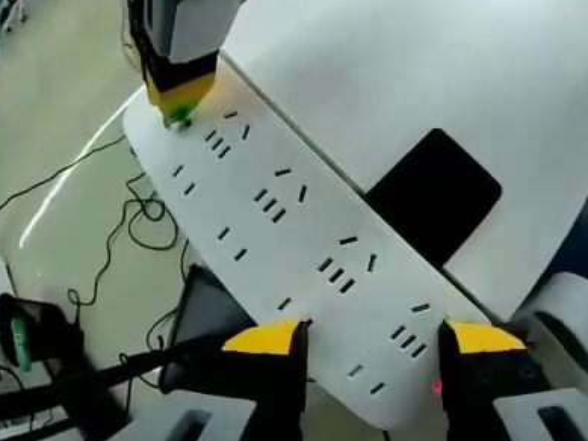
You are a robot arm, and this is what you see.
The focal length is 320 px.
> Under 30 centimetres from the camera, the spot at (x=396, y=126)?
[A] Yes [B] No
[A]
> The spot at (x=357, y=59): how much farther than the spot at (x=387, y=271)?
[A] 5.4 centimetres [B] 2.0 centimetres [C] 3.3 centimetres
[C]
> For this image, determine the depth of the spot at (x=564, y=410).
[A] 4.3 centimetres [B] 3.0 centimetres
[A]
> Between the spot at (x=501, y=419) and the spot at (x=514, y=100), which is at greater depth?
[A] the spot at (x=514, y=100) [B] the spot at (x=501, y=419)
[A]
